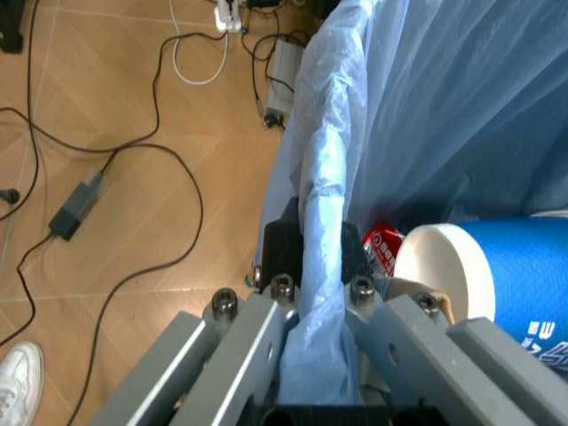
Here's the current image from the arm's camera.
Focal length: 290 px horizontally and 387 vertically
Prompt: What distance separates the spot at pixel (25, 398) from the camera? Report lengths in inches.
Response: 26.5 inches.

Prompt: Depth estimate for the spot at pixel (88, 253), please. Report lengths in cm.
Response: 82.3 centimetres.

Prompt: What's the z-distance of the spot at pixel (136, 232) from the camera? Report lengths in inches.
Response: 34.1 inches.

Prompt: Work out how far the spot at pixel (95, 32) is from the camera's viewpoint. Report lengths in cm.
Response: 103.5 centimetres.

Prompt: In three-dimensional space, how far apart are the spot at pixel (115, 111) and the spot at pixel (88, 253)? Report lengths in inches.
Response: 14.6 inches.

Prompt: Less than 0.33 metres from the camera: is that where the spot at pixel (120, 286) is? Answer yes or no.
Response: No.

